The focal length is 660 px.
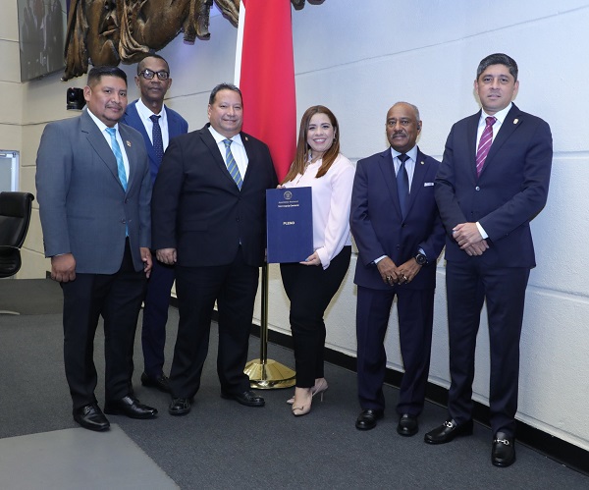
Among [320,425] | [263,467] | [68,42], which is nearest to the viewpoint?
[263,467]

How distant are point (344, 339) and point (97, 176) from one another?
1883 mm

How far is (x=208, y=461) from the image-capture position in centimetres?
248

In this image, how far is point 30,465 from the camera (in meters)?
2.36

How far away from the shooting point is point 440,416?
3.05 m

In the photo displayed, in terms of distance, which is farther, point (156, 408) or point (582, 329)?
point (156, 408)

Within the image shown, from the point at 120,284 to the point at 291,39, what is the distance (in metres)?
1.55

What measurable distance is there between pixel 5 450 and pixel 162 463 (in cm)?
61

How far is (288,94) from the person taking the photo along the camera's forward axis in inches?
133

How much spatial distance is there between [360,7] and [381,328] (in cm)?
187

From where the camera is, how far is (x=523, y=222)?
2.46 metres

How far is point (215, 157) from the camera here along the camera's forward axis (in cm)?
289

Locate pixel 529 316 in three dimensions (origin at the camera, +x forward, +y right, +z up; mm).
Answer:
(2797, 1002, -305)

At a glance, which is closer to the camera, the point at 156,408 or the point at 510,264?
the point at 510,264

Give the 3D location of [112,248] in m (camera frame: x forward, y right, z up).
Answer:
(2.71, -0.75, -0.02)

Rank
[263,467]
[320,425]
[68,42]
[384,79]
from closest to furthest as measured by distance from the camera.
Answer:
1. [263,467]
2. [320,425]
3. [384,79]
4. [68,42]

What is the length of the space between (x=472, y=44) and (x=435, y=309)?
1295 millimetres

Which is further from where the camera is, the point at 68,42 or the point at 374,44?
the point at 68,42

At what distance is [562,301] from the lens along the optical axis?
2.66 metres

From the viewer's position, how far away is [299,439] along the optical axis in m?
2.73

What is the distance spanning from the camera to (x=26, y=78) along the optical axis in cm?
788

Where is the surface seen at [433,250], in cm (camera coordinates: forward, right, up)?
(272, 58, -2)

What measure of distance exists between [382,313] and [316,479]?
0.82m
